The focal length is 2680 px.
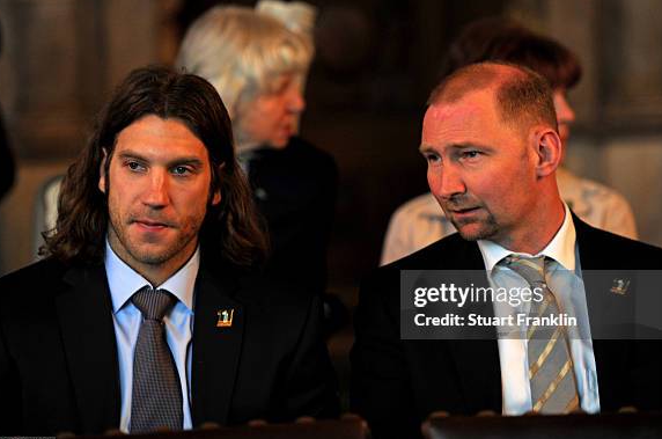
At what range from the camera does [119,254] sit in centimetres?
637

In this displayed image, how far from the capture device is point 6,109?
14083 mm

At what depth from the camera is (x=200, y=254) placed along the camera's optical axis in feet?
21.9

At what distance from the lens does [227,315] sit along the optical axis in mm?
6336

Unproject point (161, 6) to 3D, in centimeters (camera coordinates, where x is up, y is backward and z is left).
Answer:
(115, -1450, 92)

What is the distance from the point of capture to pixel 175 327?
20.8 feet

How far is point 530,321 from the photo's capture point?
20.6ft

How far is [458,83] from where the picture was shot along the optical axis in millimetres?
6453

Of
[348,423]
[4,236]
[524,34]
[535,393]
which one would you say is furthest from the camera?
[4,236]

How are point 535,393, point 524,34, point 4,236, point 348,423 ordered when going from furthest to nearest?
point 4,236
point 524,34
point 535,393
point 348,423

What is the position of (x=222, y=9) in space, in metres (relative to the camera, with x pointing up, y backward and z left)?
(0.76, -9.76, 0.39)

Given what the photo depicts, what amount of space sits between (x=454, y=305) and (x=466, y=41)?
9.27 ft

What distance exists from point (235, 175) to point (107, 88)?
7371 millimetres

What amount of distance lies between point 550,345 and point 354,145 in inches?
372

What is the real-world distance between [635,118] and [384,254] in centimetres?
527

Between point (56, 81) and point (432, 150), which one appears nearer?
point (432, 150)

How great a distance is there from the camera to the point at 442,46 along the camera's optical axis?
15.6 metres

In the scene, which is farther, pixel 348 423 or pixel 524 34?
pixel 524 34

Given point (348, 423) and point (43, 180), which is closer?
point (348, 423)

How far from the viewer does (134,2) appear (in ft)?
46.9

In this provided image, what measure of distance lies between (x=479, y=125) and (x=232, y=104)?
3039 mm

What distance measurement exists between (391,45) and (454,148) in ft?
31.1

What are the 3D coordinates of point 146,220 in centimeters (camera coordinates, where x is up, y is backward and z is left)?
(0, -613, 42)
